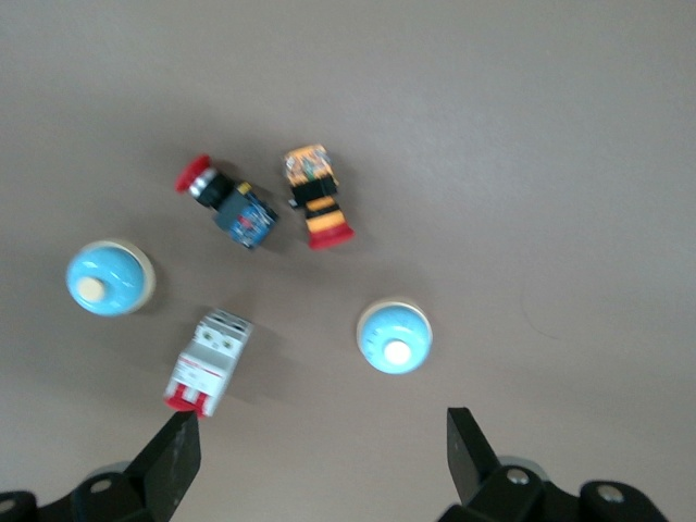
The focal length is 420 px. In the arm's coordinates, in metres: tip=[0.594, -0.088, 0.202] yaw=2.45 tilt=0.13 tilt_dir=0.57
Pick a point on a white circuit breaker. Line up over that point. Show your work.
White circuit breaker: pixel (207, 364)
Going straight down, the gripper lands at: (344, 274)
Error right in the image ≈ -0.103 m
Error up in the image ≈ -0.054 m
Image right, in the arm's axes = (cos(yaw), sin(yaw)) = (cos(2.45), sin(2.45)) = (-0.770, 0.638)
Image up, in the arm's axes = (-sin(yaw), cos(yaw)) = (-0.638, -0.770)
Move = error right * image right + error up * image up = -0.103 * (-0.770, 0.638) + (-0.054) * (-0.638, -0.770) = (0.114, -0.024) m
Target = tip + move = (0.594, -0.088) + (0.114, -0.024) = (0.708, -0.112) m
Length of the move = sqrt(0.114^2 + (-0.024)^2) = 0.116 m
Lined up before the move (within 0.02 m)? 0.116 >= 0.02, so no
